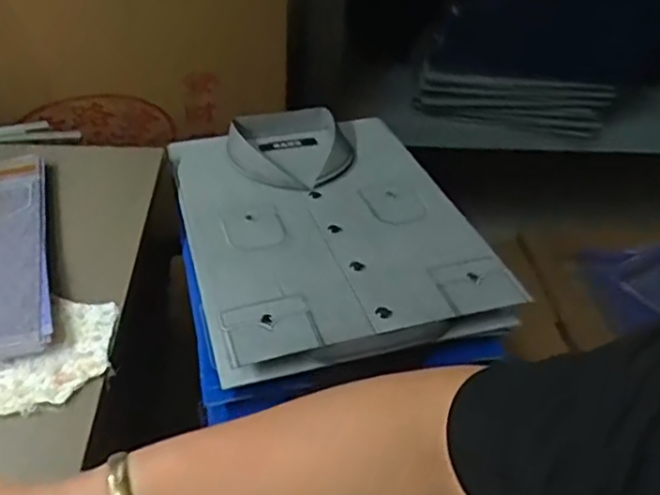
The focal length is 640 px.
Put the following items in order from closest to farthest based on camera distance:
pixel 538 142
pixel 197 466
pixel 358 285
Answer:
1. pixel 197 466
2. pixel 358 285
3. pixel 538 142

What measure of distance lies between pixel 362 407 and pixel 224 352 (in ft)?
0.62

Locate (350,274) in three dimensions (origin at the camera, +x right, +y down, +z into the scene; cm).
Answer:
(2.0, 2.6, 62.1)

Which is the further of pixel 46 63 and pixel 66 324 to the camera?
pixel 46 63

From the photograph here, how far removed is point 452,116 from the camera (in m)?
1.53

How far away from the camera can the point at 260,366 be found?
0.54 meters

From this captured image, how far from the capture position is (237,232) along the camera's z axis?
67.7 cm

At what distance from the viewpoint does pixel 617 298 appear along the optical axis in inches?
41.89

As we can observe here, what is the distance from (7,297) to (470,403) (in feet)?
1.27

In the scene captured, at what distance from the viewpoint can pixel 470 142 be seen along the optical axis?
5.173 feet

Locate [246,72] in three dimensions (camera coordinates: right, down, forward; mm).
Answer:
(-142, -297, 1093)

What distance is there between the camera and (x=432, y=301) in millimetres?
591

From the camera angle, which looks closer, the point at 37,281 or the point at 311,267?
the point at 37,281

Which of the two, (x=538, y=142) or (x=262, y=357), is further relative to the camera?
(x=538, y=142)

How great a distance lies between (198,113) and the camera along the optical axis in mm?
1021

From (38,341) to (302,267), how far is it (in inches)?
9.59

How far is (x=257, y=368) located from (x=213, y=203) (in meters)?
0.24

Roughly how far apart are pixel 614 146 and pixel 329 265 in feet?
3.93

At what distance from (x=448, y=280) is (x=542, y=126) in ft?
3.44

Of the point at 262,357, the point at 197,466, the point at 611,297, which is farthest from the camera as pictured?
the point at 611,297

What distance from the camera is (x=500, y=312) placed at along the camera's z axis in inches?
23.27

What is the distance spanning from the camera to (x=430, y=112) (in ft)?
5.07

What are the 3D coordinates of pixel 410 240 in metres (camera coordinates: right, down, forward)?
(0.082, -0.007, 0.658)
